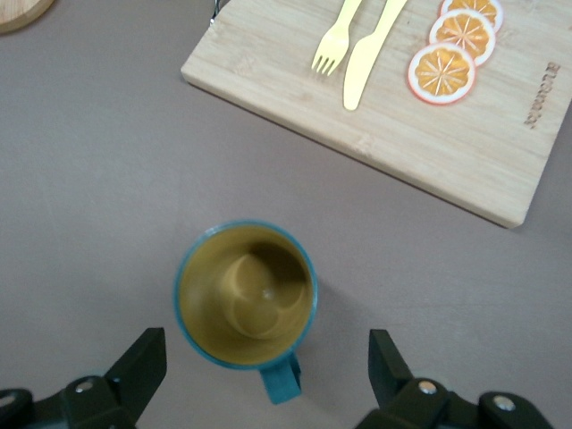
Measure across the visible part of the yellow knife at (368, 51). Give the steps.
Physical span ≈ 2.1 cm
Opposite edges: (356, 45), (377, 55)
Apparent span = sqrt((377 - 356)^2 + (55 - 45)^2) = 23 px
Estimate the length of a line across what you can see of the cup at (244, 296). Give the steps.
Physical span ≈ 8.1 cm
Opposite edges: (232, 367), (259, 220)
Apparent span = sqrt((259 - 232)^2 + (367 - 220)^2) = 149 px
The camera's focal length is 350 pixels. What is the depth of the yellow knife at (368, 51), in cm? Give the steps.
Depth = focal length * physical span / apparent span = 350 * 2.1 / 23 = 32.0 cm
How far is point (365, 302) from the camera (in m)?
0.281
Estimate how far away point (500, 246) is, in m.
0.287
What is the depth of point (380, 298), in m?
0.282
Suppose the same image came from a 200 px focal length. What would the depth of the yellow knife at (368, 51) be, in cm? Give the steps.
Depth = focal length * physical span / apparent span = 200 * 2.1 / 23 = 18.3 cm
